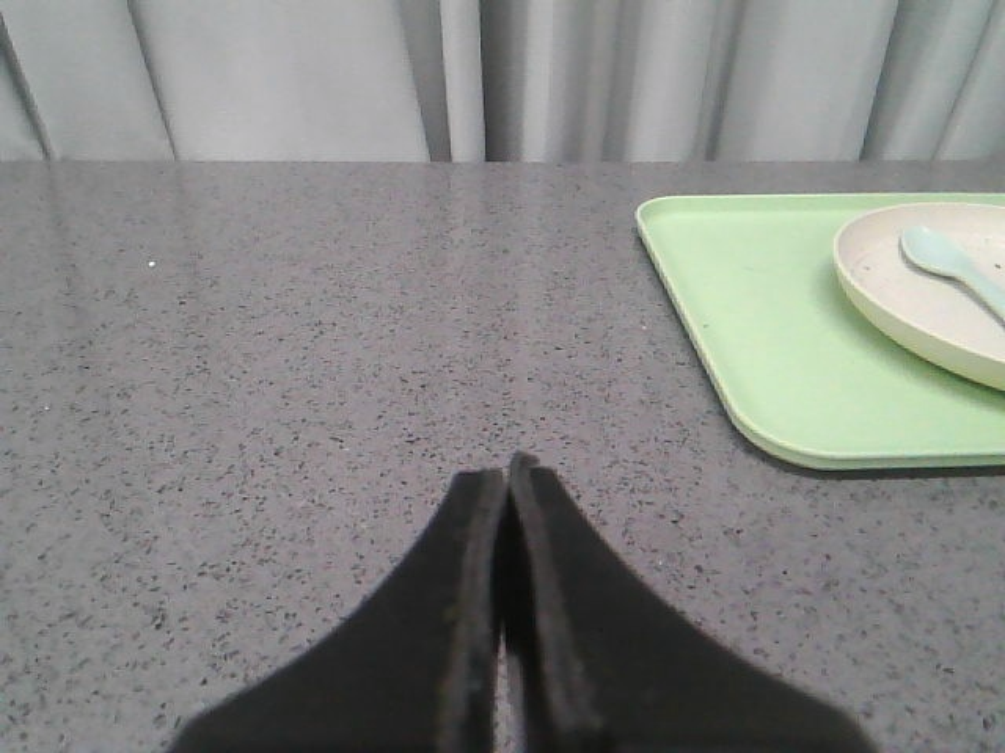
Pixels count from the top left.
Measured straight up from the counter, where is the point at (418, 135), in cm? 2.3
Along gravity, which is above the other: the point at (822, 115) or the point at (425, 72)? point at (425, 72)
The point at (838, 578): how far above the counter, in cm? 0.0
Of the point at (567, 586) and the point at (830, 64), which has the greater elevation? point at (567, 586)
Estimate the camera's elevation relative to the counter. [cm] 20.7
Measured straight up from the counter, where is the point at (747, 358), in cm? 0.0
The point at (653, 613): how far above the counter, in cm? 14.6
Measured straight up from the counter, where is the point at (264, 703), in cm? 15.2
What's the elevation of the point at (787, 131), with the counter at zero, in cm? 2.3
